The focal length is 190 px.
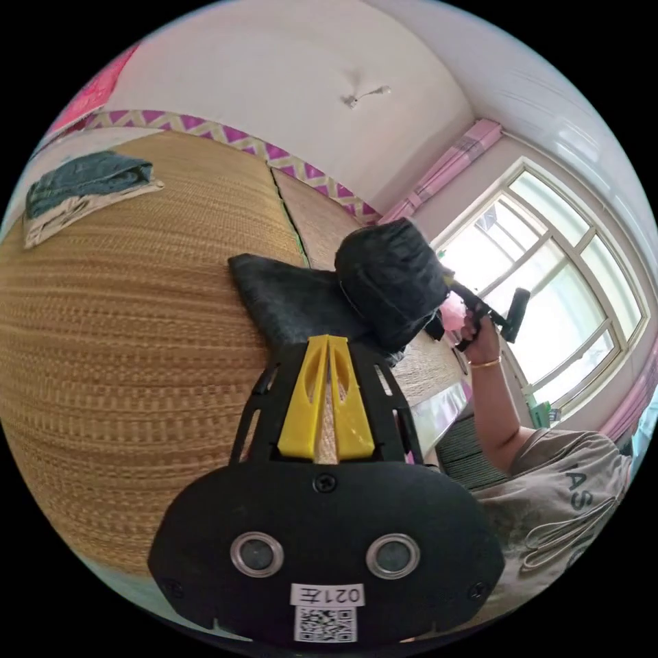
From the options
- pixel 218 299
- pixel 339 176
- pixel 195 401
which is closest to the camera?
pixel 195 401

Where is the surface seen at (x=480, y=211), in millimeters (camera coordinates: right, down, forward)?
(2021, -1681, 1823)

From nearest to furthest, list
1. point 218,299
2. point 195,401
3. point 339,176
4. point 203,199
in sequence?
point 195,401 → point 218,299 → point 203,199 → point 339,176

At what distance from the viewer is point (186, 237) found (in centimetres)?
35.3

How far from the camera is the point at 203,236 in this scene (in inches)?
15.49

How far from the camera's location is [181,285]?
289 millimetres

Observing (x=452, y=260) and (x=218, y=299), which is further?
(x=452, y=260)

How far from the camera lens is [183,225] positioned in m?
0.364

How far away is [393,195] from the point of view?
2440mm

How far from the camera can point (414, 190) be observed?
2143 mm

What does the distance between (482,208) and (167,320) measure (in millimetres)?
3255

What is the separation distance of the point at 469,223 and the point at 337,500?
311.2 cm

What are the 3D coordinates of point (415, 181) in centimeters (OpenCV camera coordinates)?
(128.5, -238.3, 226.1)

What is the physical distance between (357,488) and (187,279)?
41.5 centimetres

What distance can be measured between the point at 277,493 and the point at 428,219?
10.230ft

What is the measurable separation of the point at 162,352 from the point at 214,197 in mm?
659

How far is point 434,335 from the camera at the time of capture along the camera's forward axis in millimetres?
1043

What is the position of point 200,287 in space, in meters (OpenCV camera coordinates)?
(-0.253, -0.092, 0.314)

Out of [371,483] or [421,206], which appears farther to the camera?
[421,206]

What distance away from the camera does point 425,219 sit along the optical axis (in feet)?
7.511

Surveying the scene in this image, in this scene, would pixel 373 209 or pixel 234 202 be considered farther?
pixel 373 209

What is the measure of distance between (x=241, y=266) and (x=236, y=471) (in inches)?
16.18

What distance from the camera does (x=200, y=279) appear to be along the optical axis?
323mm
